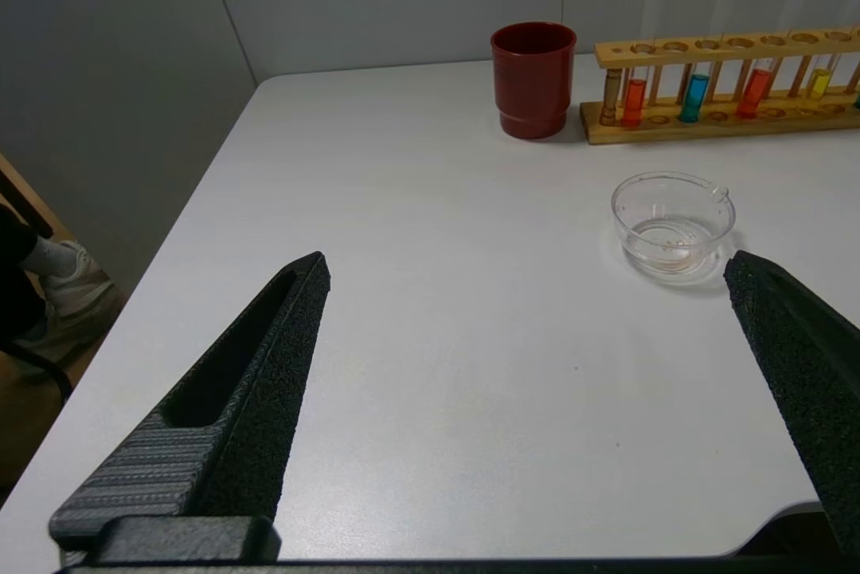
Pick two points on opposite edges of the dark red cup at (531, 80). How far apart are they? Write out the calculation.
True size: about 7.2 cm
Edge pixels: (494, 80), (571, 80)
Size in pixels = 571 - 494 = 77 px
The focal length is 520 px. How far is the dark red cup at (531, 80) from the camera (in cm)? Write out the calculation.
Depth = focal length * true size / size in pixels = 520 * 7.2 / 77 = 48.6 cm
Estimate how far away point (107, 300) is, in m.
1.27
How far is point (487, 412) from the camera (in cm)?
30.9
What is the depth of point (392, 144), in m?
0.53
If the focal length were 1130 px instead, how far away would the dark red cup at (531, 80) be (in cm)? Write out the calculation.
Depth = focal length * true size / size in pixels = 1130 * 7.2 / 77 = 105.7 cm
